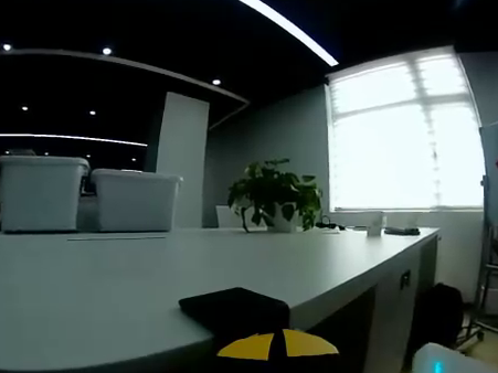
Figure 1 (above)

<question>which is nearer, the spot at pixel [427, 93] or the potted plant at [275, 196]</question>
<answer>the potted plant at [275, 196]</answer>
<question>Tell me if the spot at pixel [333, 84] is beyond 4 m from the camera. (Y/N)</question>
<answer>N</answer>
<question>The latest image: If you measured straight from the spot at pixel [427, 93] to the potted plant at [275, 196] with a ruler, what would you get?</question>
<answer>2.28 m</answer>
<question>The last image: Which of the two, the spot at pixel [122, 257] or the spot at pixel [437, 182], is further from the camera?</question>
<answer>the spot at pixel [437, 182]</answer>
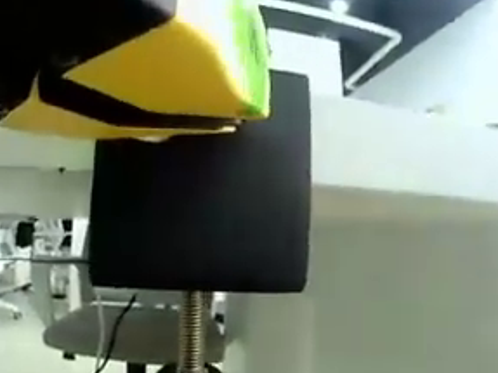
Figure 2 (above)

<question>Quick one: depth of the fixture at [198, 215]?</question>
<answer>0.07 m</answer>
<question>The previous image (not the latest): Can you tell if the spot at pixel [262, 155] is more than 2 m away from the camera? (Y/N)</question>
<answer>Y</answer>
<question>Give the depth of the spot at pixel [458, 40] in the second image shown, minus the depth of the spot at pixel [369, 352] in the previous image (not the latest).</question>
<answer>2.60 m</answer>
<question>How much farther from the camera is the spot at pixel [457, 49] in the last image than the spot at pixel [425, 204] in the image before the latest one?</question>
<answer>1.09 m</answer>
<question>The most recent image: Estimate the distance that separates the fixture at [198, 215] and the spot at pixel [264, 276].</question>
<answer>0.02 m</answer>
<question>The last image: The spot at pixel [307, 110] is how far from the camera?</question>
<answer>0.08 m</answer>
